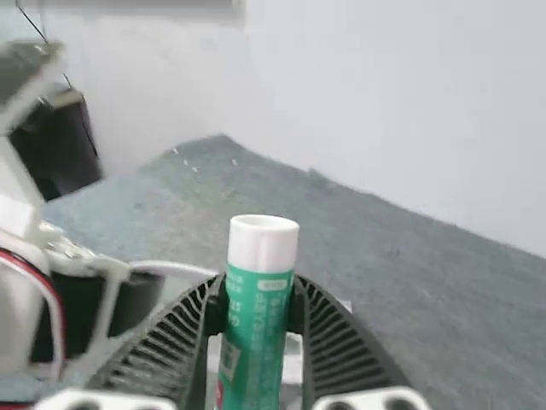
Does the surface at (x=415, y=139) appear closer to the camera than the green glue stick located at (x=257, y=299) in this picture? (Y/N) N
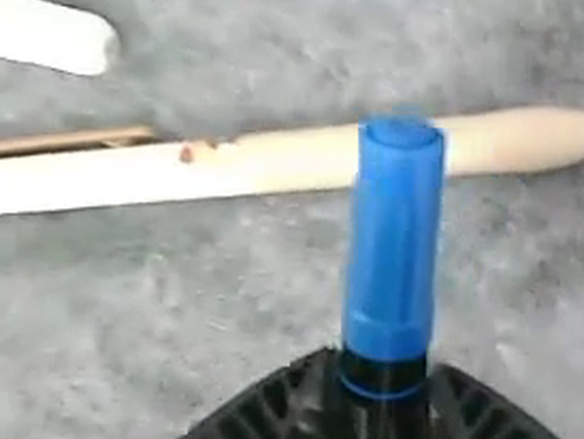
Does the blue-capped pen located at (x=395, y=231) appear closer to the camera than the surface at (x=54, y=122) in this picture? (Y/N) Y
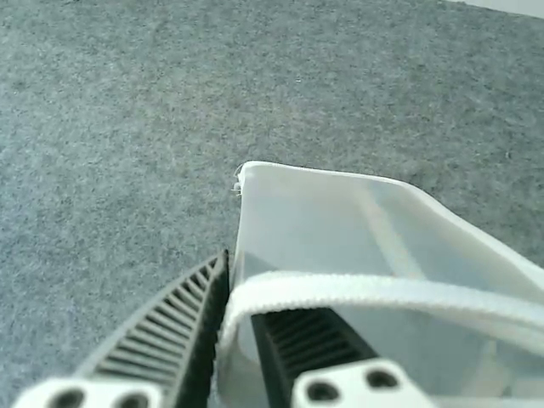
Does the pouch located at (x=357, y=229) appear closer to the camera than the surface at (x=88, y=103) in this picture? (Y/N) Y
